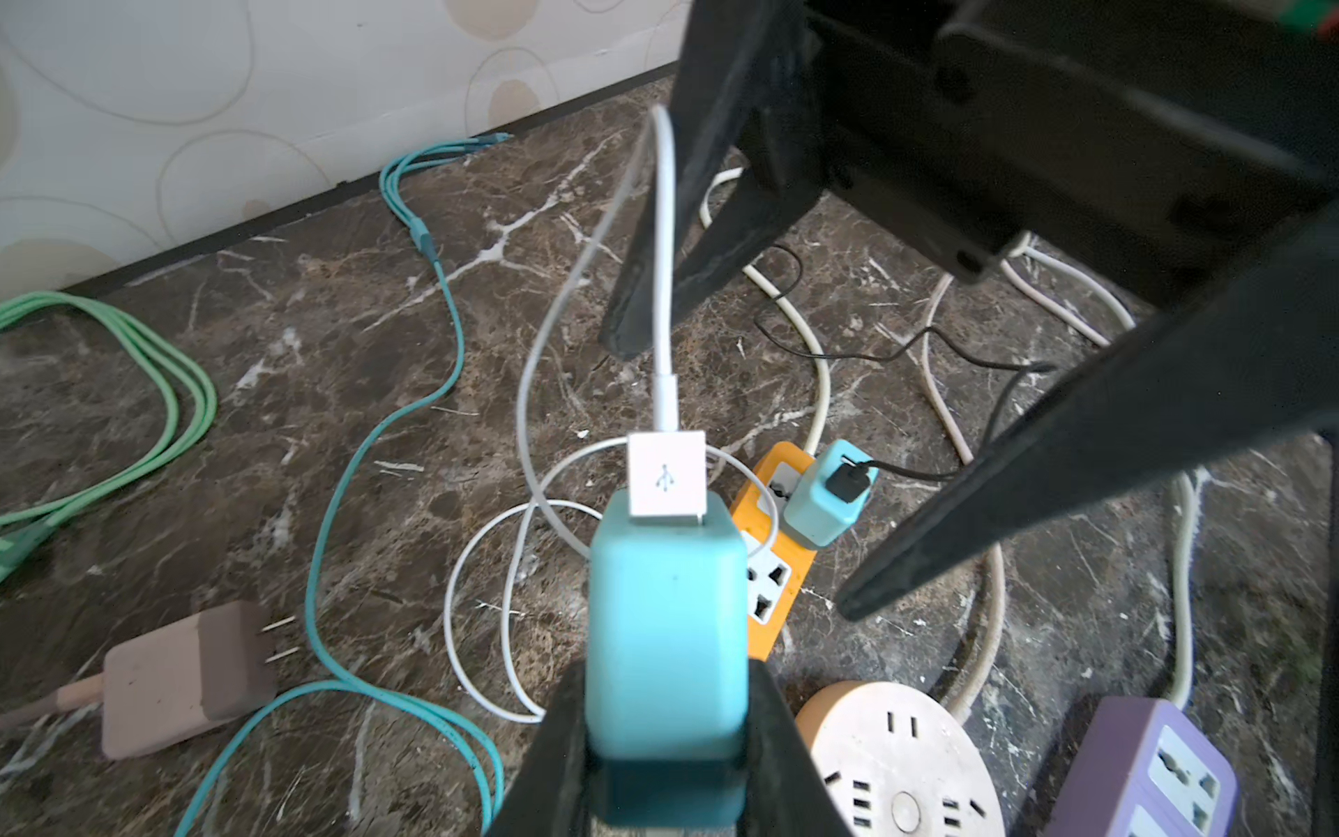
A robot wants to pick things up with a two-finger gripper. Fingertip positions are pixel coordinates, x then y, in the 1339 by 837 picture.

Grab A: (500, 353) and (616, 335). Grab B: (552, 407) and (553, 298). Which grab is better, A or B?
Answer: B

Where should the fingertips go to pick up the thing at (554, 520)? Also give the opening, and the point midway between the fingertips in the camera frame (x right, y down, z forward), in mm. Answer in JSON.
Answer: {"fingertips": [[494, 454], [554, 448]], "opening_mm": 35, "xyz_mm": [-83, 18, 281]}

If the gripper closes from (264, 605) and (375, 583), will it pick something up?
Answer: No

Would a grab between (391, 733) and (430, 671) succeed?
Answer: Yes

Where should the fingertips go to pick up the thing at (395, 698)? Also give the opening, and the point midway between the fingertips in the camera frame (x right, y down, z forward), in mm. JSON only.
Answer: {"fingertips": [[292, 580], [361, 564]], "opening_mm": 30, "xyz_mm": [-166, 71, 231]}

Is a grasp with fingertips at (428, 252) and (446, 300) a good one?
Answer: No

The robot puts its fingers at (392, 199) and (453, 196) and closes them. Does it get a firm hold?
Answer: No

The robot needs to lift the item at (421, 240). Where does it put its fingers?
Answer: [[394, 239], [437, 227]]

